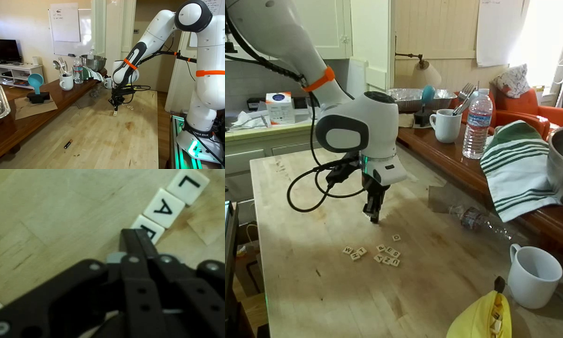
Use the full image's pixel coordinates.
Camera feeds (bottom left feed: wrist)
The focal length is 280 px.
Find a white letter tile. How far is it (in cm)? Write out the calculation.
Position in the image: (157, 230)
Edges: (135, 220), (160, 237)
Size in the image = sqrt((160 - 135)^2 + (237 - 220)^2) = 30 px
Physical size ≈ 1.9 cm
Depth = focal length * physical size / size in the image = 280 * 1.9 / 30 = 17.7 cm
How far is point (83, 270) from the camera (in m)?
0.117
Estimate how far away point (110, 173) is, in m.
0.163
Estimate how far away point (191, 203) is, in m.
0.168
